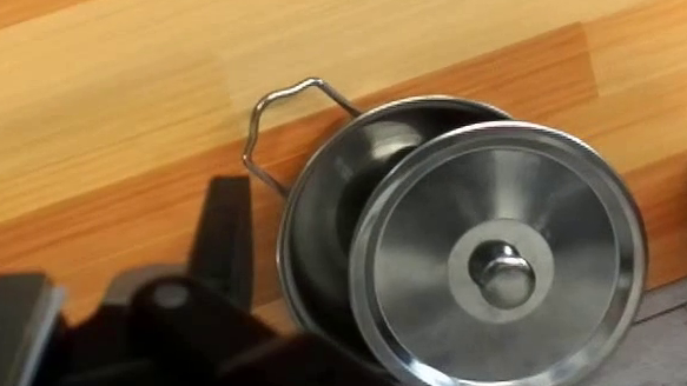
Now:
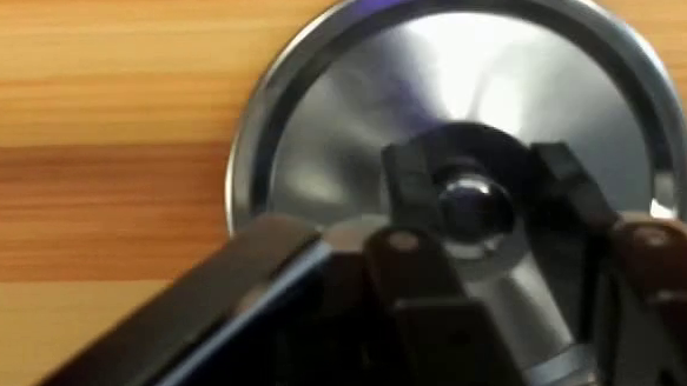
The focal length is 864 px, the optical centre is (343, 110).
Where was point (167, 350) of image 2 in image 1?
on the gripper
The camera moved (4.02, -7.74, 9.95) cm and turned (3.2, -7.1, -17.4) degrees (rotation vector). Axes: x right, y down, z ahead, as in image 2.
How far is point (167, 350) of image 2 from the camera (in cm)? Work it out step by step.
Same point in image 1: it moves with the camera, so can't triangulate
Depth by eye: about 10.2 cm
